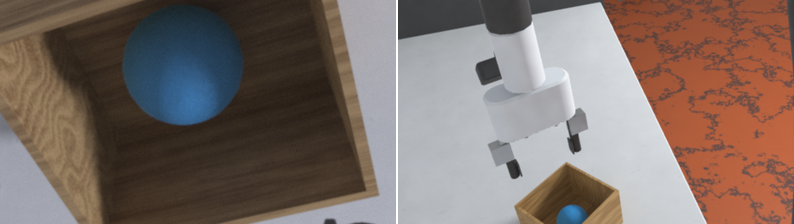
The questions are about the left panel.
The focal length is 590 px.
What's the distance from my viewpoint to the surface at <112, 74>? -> ~22.1 cm
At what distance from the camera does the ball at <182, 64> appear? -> ~17.5 cm
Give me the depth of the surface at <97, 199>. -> ~20.0 cm
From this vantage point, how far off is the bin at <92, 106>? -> ~21.8 cm
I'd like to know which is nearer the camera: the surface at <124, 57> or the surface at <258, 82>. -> the surface at <124, 57>
